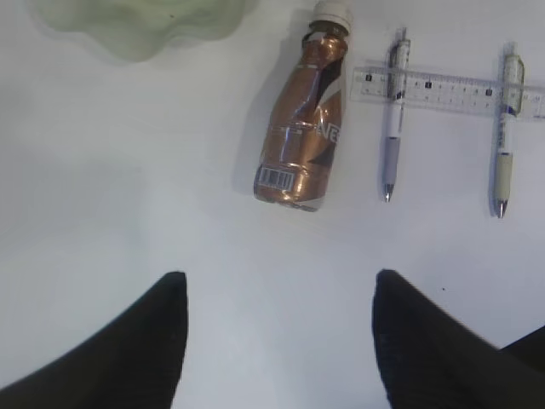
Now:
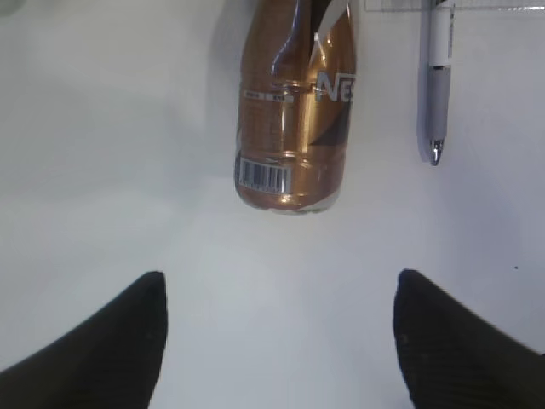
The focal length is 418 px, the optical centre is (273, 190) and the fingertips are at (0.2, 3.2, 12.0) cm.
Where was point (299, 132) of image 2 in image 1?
[302, 153]
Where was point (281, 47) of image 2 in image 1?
[299, 103]
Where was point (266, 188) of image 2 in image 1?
[276, 186]
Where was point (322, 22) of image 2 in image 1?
[324, 93]
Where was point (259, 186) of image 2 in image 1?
[271, 184]
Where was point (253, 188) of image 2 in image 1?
[267, 186]
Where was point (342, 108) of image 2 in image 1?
[330, 144]
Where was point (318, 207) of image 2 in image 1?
[308, 205]
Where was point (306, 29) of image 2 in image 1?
[314, 96]
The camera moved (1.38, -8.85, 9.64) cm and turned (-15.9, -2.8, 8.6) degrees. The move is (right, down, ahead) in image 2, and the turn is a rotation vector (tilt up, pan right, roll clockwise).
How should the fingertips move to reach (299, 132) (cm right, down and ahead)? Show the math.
In image 1: (302, 153)
Lens distortion: small
With the camera's turn undone = (302, 153) rotated by (15.9, 2.8, -8.6) degrees = (310, 24)
Parallax in y = 24 - 132 = -108 px
Pixels from centre = 24 - 190 = -166 px
Depth = (focal length * move down - pixels from centre * move ahead) / parallax = (418 * (-8.85) - (-166) * 9.64) / (-108) = (-3699.3 - (-1600.24)) / (-108) = -2099.06 / (-108) = 19.4 cm
Right of the camera = (x - centre x) * depth / focal length = (299 - 273) * 19.4 / 418 = 1.2 cm
Down from the camera = (y - centre y) * depth / focal length = (132 - 190) * 19.4 / 418 = -2.7 cm
From the fingertips = (right, down, depth) - fingertips = (1.2, -2.7, 19.4) - (0.2, 3.2, 12.0) = (1.0, -5.9, 7.4) cm
Between the fingers? no
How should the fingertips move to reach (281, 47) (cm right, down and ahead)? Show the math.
In image 1: (299, 103)
Lens distortion: small
With the camera's turn undone = (299, 103) rotated by (15.9, 2.8, -8.6) degrees = (299, -34)
Parallax in y = -34 - 47 = -81 px
Pixels from centre = -34 - 190 = -224 px
Depth = (focal length * move down - pixels from centre * move ahead) / parallax = (418 * (-8.85) - (-224) * 9.64) / (-81) = (-3699.3 - (-2159.36)) / (-81) = -1539.94 / (-81) = 19.0 cm
Right of the camera = (x - centre x) * depth / focal length = (281 - 273) * 19.0 / 418 = 0.4 cm
Down from the camera = (y - centre y) * depth / focal length = (47 - 190) * 19.0 / 418 = -6.5 cm
From the fingertips = (right, down, depth) - fingertips = (0.4, -6.5, 19.0) - (0.2, 3.2, 12.0) = (0.2, -9.7, 7.0) cm
Between the fingers? no
